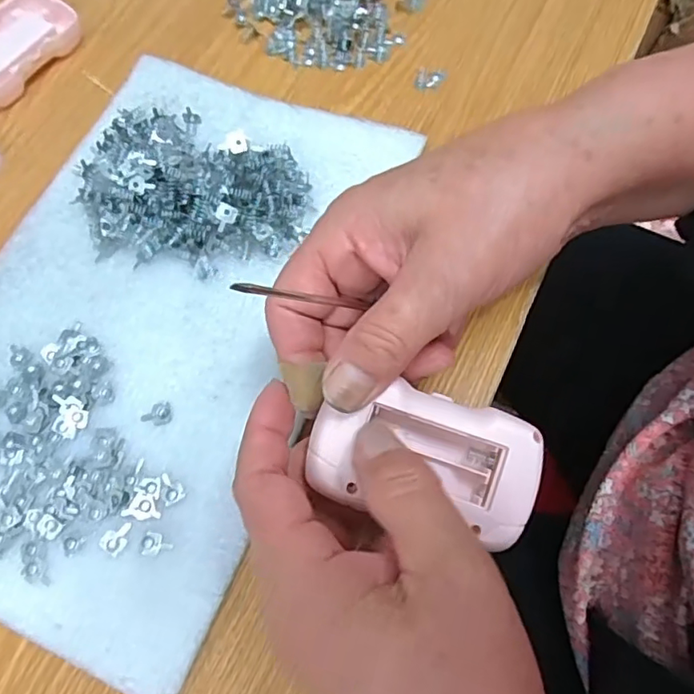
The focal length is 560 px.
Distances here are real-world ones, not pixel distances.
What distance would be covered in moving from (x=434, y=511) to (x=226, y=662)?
125mm

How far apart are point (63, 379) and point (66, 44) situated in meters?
0.240

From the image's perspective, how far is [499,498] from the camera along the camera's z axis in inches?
8.28

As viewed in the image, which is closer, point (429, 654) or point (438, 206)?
point (429, 654)

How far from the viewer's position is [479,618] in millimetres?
151

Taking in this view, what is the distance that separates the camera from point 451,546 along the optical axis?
161 millimetres

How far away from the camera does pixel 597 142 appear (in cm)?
19.5

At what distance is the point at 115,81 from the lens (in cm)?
36.5

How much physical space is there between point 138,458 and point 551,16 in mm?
381

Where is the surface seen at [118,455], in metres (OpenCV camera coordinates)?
(-0.104, 0.050, 0.251)

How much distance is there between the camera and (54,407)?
0.849ft

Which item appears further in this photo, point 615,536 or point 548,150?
point 615,536

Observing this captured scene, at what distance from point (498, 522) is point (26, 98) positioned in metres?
0.375

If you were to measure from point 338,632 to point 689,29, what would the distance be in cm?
108.7

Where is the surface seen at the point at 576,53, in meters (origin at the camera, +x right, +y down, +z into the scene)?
(0.147, -0.188, 0.379)

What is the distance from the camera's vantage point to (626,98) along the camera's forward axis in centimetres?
20.5

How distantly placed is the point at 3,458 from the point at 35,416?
0.075 feet

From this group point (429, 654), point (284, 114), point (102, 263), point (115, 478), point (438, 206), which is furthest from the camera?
point (284, 114)

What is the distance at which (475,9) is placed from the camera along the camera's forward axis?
400 millimetres

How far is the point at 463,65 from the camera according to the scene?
0.374 metres

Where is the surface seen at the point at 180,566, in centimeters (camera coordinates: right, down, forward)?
(-7.0, 9.3, 23.1)

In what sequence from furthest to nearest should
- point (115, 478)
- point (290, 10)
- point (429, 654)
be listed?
1. point (290, 10)
2. point (115, 478)
3. point (429, 654)

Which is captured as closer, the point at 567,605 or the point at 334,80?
the point at 567,605
